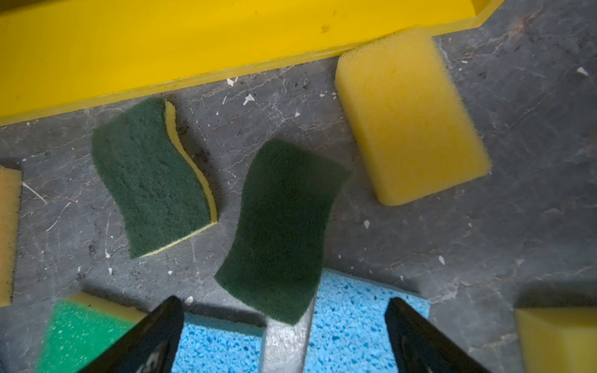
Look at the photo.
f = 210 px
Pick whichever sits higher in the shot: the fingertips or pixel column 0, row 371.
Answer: the fingertips
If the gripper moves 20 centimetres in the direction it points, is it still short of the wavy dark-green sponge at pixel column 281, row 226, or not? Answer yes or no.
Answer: no
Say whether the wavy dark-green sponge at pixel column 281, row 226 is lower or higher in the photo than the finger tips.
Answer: higher
